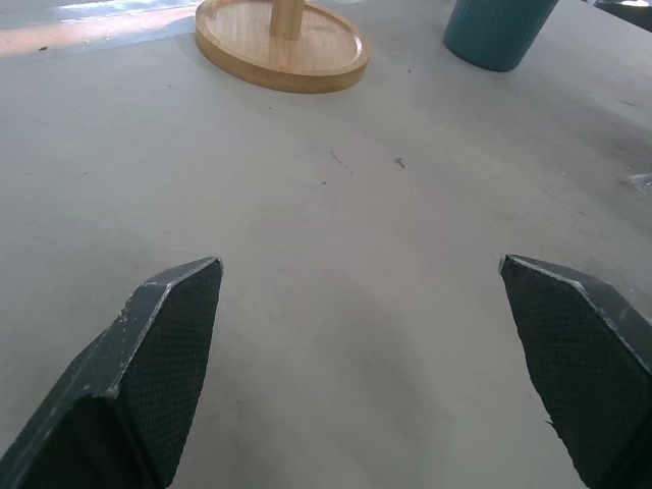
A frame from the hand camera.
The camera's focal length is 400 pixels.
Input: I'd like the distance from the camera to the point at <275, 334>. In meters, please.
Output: 0.134 meters
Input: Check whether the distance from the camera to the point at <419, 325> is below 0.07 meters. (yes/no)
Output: no
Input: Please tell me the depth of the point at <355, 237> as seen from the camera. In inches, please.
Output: 6.8 inches
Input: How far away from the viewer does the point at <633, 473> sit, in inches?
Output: 2.8 inches
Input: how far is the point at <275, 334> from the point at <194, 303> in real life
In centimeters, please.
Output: 5.5 centimeters
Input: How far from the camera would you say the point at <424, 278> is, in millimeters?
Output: 166 millimeters
